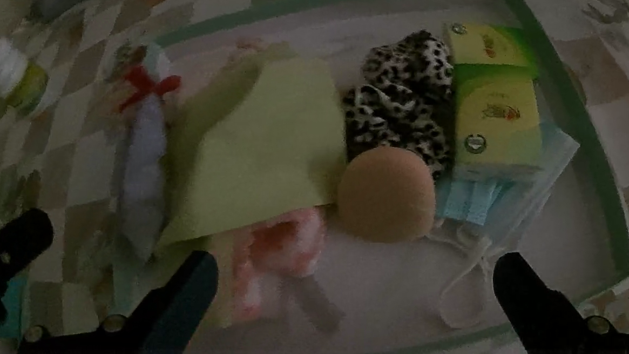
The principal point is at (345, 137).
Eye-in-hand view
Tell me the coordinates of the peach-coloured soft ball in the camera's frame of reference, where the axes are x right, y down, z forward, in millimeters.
18, 23, 166
